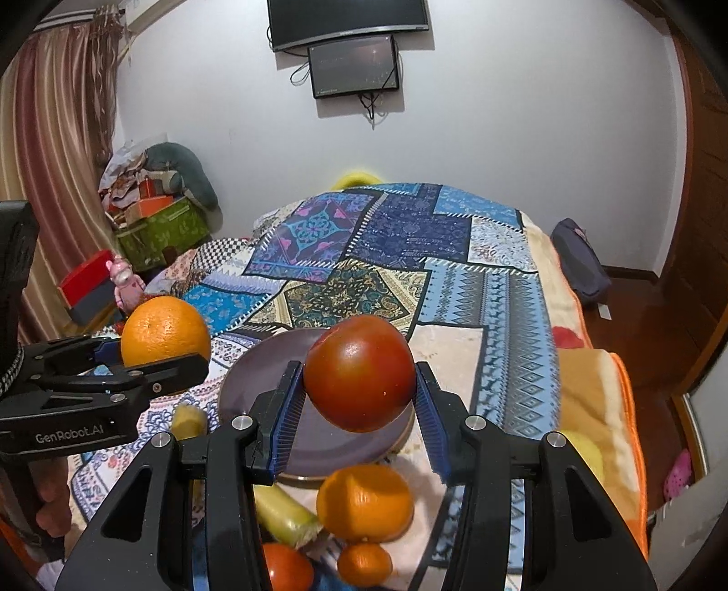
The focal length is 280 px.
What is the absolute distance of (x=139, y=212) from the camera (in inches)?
41.61

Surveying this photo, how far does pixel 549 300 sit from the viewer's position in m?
0.383

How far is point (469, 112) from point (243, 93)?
112.6 centimetres

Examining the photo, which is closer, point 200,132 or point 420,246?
point 420,246

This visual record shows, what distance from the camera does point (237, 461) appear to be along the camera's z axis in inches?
2.32

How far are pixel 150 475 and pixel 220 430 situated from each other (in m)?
0.027

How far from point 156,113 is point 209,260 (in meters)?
1.329

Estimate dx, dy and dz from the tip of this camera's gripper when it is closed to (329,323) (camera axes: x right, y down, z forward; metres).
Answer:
(-0.034, -0.008, 0.239)

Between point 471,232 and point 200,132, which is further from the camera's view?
point 200,132

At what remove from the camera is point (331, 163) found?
127.1 cm

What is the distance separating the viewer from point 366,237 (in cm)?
49.4

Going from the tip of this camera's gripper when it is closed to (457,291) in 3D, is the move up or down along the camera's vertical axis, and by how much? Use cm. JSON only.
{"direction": "up", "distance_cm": 5.2}

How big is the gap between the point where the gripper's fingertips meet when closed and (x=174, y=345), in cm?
10.1

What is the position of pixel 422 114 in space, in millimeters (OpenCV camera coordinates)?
(306, -851, 1050)

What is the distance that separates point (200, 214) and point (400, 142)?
121.5 centimetres

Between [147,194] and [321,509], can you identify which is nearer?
[321,509]

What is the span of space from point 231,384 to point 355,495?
0.592 ft

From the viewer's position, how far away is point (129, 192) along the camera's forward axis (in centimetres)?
116.2

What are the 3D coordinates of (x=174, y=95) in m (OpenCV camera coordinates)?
(-1.081, -1.238, 1.079)

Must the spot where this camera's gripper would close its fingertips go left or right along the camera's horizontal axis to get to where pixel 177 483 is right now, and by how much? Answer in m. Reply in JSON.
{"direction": "left", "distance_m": 0.049}

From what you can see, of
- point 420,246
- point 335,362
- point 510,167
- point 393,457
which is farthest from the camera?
point 510,167

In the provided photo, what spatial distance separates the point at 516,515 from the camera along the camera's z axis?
0.140 m

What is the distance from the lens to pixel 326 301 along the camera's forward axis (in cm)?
40.8

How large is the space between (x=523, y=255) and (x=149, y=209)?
156.7 cm

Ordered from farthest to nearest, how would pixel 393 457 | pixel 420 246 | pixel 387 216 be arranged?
pixel 387 216 > pixel 420 246 > pixel 393 457

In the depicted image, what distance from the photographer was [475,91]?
0.919m

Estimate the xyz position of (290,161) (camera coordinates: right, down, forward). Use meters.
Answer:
(-0.331, -0.719, 1.292)
